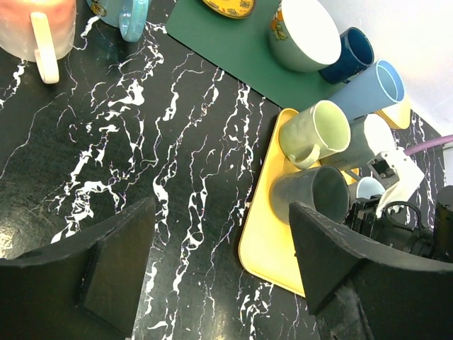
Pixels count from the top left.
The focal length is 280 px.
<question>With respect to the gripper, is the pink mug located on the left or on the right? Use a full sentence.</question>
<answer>To line up with the pink mug, the gripper must shift left.</answer>
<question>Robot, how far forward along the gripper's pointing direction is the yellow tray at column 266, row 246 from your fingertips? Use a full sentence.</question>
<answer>Along the tool axis, the yellow tray at column 266, row 246 sits beyond the tool tip by 10.5 centimeters.</answer>
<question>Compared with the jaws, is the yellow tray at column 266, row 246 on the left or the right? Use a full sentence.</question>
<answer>For alignment with the yellow tray at column 266, row 246, the direction of travel is right.</answer>
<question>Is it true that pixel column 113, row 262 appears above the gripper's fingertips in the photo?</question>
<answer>No.</answer>
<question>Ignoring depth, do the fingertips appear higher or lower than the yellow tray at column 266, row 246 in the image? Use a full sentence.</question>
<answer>In the image, the fingertips appear higher than the yellow tray at column 266, row 246.</answer>
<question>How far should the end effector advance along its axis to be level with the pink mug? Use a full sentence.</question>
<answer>The pink mug lies ahead of the gripper tips, along the gripper axis, by 19.5 centimeters.</answer>
